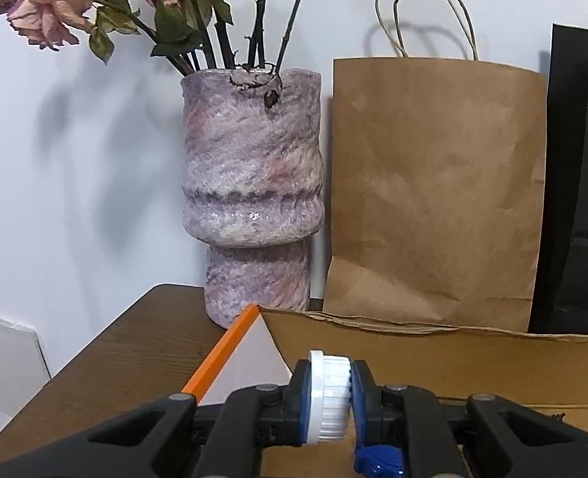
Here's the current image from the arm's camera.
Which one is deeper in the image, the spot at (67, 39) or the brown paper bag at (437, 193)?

brown paper bag at (437, 193)

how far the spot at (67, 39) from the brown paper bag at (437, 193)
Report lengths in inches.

13.6

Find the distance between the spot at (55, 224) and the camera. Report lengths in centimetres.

54.8

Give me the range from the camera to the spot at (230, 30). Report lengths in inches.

15.7

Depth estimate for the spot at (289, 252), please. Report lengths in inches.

14.4

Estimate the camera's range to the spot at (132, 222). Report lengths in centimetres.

50.9

